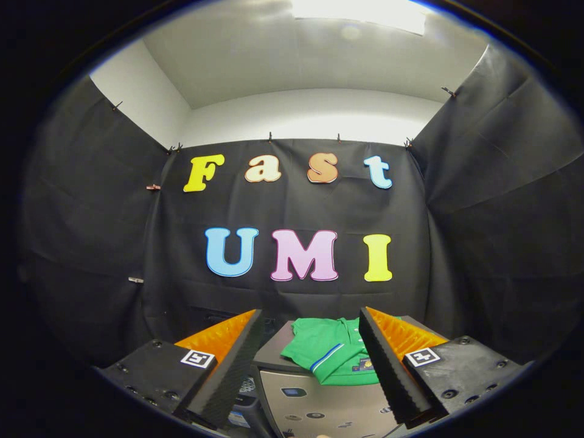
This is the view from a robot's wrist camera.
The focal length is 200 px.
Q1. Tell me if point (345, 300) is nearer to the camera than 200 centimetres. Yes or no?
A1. Yes.

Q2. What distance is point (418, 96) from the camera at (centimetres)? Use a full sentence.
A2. The camera is separated from point (418, 96) by 170.6 centimetres.

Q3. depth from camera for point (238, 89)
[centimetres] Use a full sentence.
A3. The depth of point (238, 89) is 193.7 centimetres.

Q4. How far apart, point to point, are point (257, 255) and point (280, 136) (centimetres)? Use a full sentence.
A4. Point (257, 255) and point (280, 136) are 111.2 centimetres apart.

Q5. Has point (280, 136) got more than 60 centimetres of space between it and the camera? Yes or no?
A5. Yes.

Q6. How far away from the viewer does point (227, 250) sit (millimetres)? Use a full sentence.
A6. Looking through the camera, point (227, 250) is about 1062 millimetres away.

